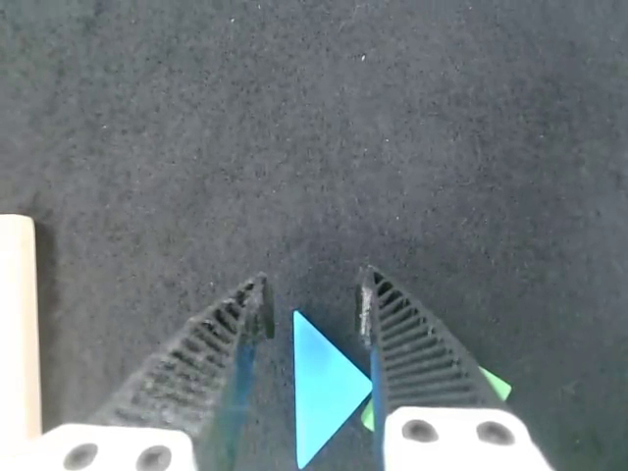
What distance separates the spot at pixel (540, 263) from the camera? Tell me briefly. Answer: Looks like 6.1 inches.
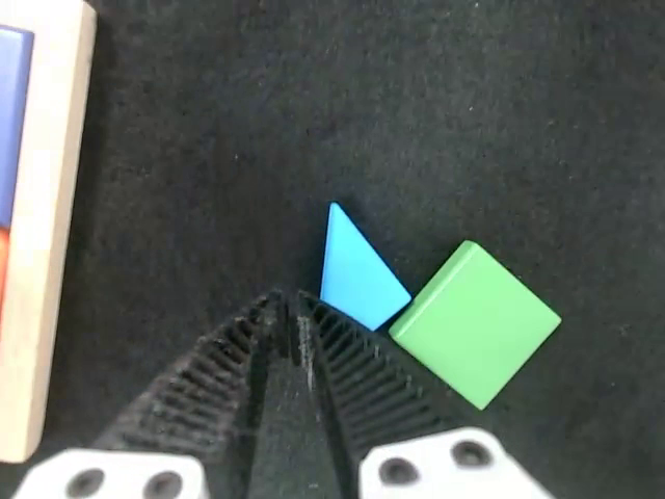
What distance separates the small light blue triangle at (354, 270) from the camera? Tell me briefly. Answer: Looks like 5.1 inches.
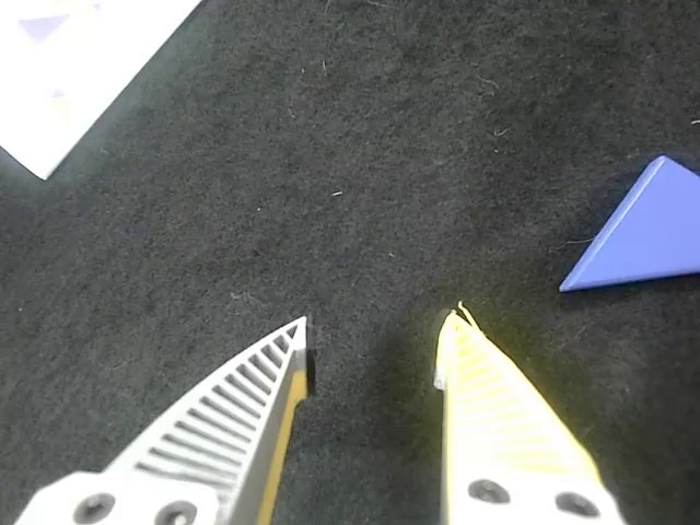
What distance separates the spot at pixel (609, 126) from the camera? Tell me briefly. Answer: Looks like 6.0 inches.
